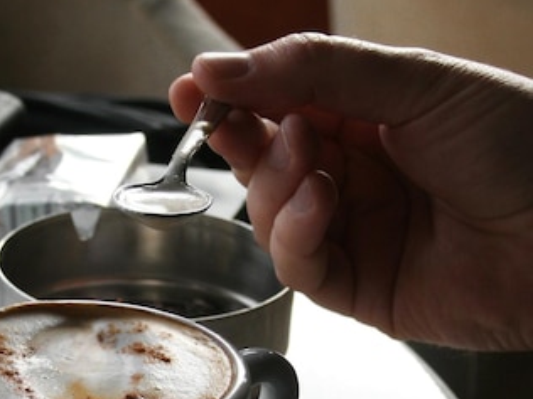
Q: How far into the scene is the teaspoon at pixel [174, 177], counting from the camera in millimetres?
A: ~745 millimeters
